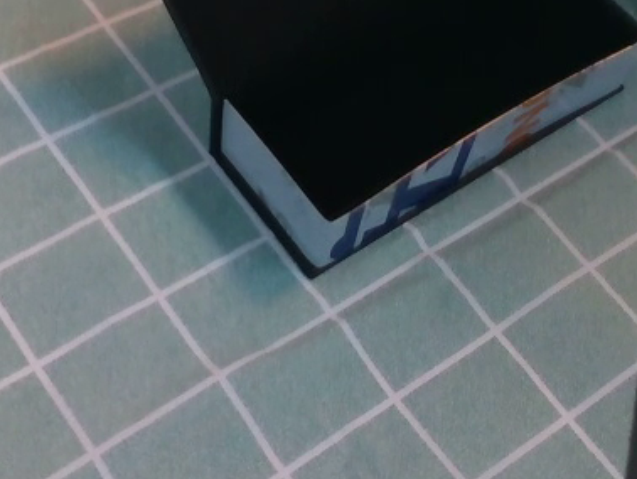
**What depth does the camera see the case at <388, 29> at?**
36.7 cm

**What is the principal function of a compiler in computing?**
Translating source code into another form, usually machine code

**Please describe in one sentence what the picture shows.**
The picture shows a dark, book-like object with markings along its pale edges, resting on a green surface patterned with a grid of pale lines.

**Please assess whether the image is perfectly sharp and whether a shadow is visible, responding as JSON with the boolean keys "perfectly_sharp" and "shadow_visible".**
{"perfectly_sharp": false, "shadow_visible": true}

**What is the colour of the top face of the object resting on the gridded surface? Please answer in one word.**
Black

